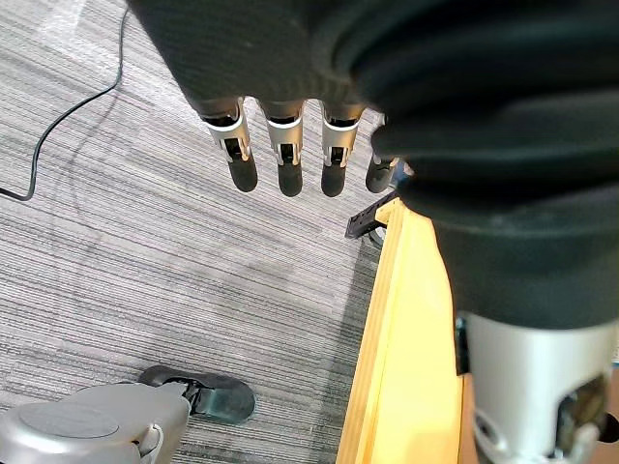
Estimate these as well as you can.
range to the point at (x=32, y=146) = 50 centimetres
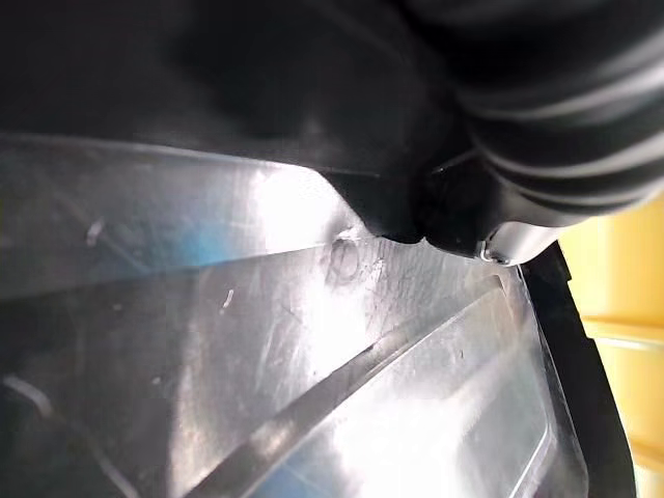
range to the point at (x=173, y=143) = 6 centimetres
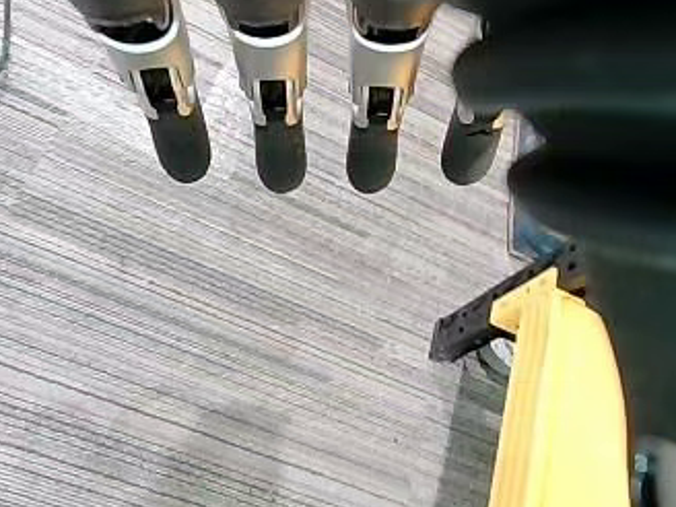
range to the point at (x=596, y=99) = 5 centimetres
